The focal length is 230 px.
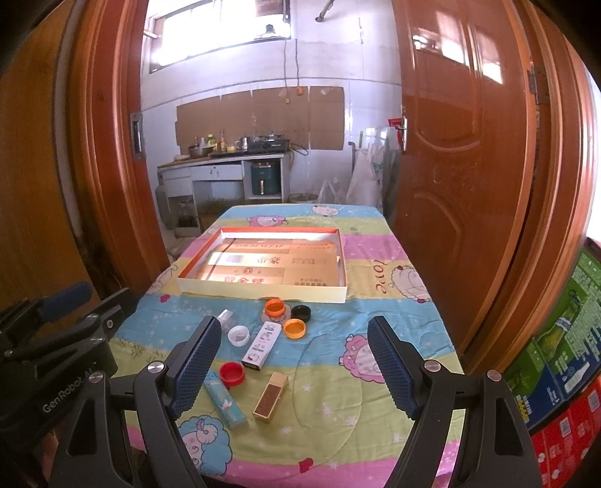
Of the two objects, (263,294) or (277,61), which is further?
(277,61)

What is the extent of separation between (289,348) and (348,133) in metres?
2.20

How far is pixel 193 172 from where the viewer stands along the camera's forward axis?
70.68 inches

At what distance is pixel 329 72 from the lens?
1686 mm

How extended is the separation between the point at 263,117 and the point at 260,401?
234.7 centimetres

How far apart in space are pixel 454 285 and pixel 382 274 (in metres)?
0.41

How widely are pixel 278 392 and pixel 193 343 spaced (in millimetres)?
176

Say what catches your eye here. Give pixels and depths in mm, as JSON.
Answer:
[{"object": "red cap", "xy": [232, 374], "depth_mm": 252}, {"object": "gold box", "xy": [271, 397], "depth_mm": 215}, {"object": "shallow tray", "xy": [263, 291], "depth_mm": 372}, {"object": "teal box", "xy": [225, 404], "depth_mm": 210}]

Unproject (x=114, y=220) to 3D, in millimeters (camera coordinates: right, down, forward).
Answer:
(-323, -66, 317)

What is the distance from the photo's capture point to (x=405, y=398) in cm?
6.5

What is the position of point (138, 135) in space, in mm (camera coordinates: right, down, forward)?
(-310, -240, 331)

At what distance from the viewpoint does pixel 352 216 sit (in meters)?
0.71

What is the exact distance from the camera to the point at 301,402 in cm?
22.3

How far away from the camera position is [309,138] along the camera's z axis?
203.7cm

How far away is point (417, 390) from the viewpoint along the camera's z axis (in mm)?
62

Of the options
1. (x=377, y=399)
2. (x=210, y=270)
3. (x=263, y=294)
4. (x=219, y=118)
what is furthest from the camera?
(x=219, y=118)

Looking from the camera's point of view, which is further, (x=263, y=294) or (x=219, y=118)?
(x=219, y=118)

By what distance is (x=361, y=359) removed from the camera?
27.1cm
